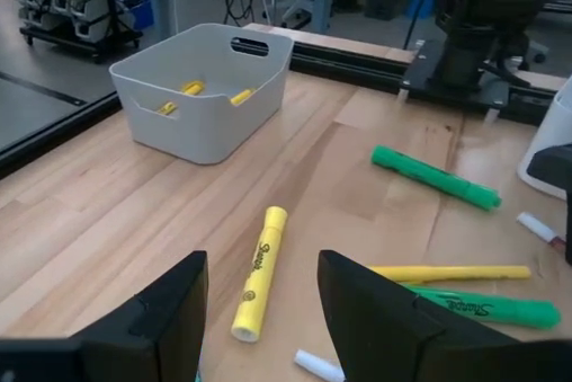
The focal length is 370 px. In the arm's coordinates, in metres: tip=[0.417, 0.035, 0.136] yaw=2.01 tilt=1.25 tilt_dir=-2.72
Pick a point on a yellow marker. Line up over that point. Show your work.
Yellow marker: pixel (259, 271)
Going straight down, the gripper lands: below the image
Error right in the image: about 0.013 m
Error up in the image: about 0.103 m
Image right, in the arm's axes = (cos(yaw), sin(yaw)) = (cos(2.01), sin(2.01)) = (-0.425, 0.905)
Image up, in the arm's axes = (-sin(yaw), cos(yaw)) = (-0.905, -0.425)
Move = error right * image right + error up * image up = 0.013 * (-0.425, 0.905) + 0.103 * (-0.905, -0.425) = (-0.099, -0.032) m
Target = tip + move = (0.417, 0.035) + (-0.099, -0.032) = (0.318, 0.003) m
Length of the move = sqrt((-0.099)^2 + (-0.032)^2) = 0.104 m
Lined up already (within 0.02 m)? 0.104 >= 0.02, so no
